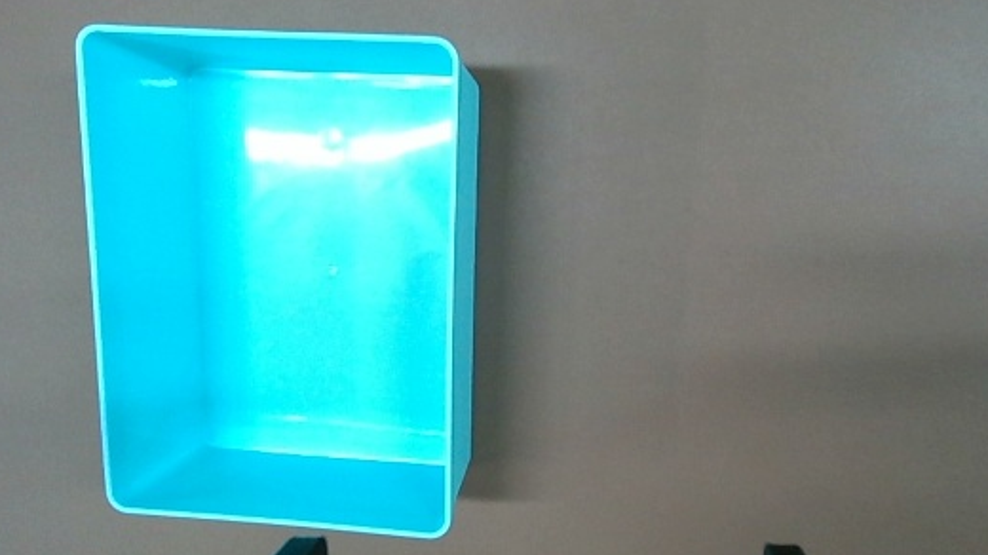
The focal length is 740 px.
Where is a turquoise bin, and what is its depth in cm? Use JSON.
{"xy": [280, 179], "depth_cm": 55.9}
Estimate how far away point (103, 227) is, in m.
0.480
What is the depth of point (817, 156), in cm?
53.6
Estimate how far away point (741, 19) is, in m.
0.525
